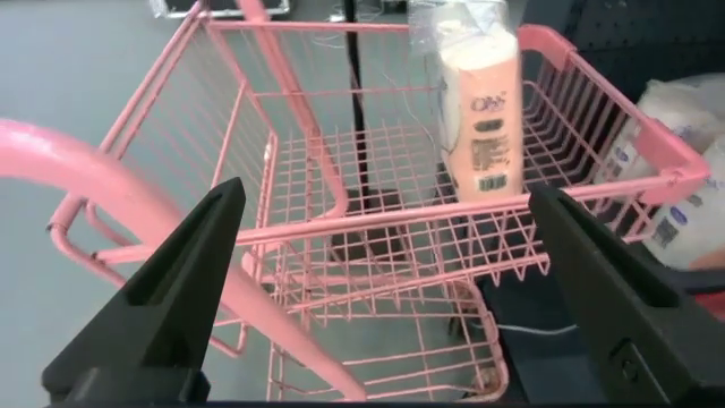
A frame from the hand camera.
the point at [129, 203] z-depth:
175 mm
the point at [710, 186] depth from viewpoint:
394 mm
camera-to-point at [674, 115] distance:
438 mm
